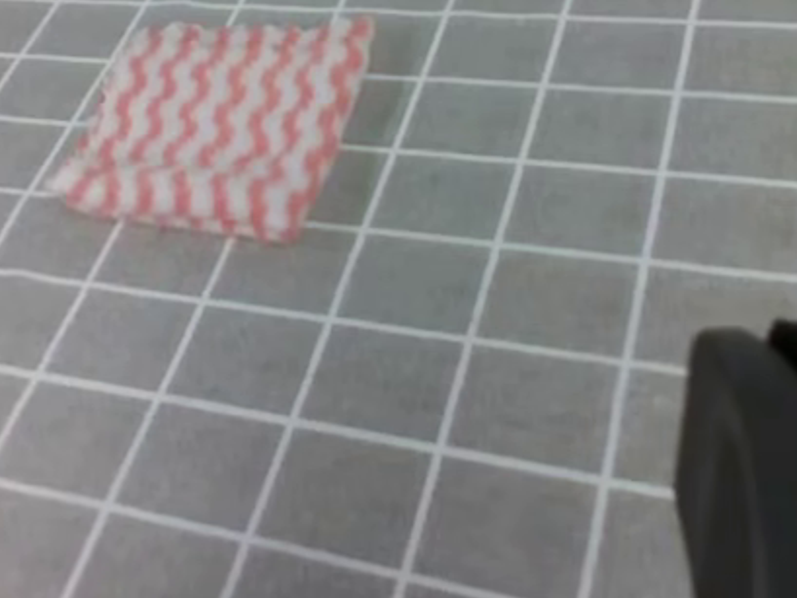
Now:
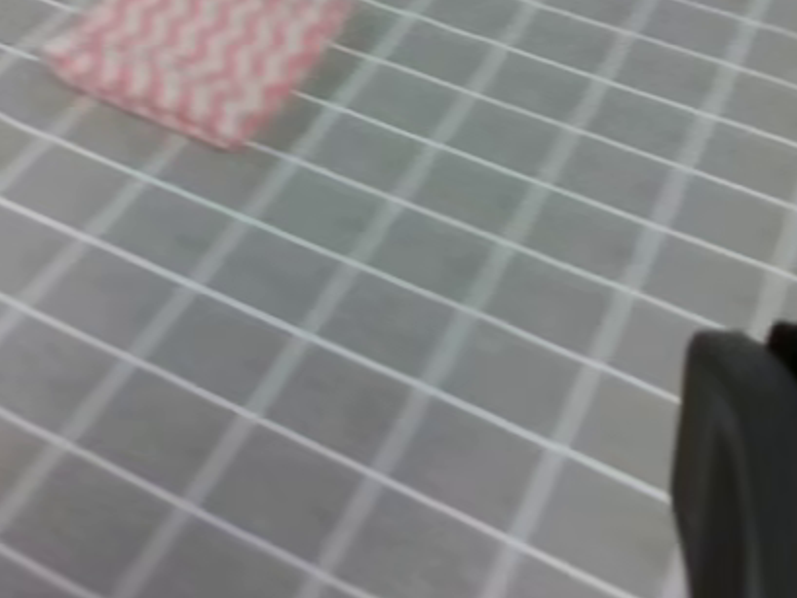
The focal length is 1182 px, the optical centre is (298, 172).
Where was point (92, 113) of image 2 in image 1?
[127, 241]
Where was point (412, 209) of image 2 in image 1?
[513, 250]
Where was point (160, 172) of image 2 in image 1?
[218, 289]
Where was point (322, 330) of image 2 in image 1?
[454, 436]
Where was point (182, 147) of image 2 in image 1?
[234, 251]
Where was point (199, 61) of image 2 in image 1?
[225, 146]
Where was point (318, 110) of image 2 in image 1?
[372, 160]
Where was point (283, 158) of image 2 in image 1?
[349, 232]
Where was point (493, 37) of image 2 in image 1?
[548, 10]
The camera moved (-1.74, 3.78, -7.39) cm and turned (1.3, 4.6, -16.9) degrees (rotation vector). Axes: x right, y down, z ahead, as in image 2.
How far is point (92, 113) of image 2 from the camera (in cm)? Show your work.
Match in image 1: (127, 241)
Lens distortion: small
With the camera's turn undone = (127, 241) rotated by (-1.3, -4.6, 16.9) degrees = (13, 201)
Parallax in y = 201 - 113 = 88 px
Pixels from centre = 201 - 172 = 29 px
Depth = (focal length × move down - pixels from centre × move ahead) / parallax = (1182 × 3.78 - 29 × (-7.39)) / 88 = (4467.96 - (-214.31)) / 88 = 4682.27 / 88 = 53.2 cm
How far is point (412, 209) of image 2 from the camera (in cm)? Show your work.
Match in image 1: (513, 250)
Lens distortion: small
With the camera's turn undone = (513, 250) rotated by (-1.3, -4.6, 16.9) degrees = (382, 321)
Parallax in y = 321 - 209 = 112 px
Pixels from centre = 321 - 172 = 149 px
Depth = (focal length × move down - pixels from centre × move ahead) / parallax = (1182 × 3.78 - 149 × (-7.39)) / 112 = (4467.96 - (-1101.11)) / 112 = 5569.07 / 112 = 49.7 cm
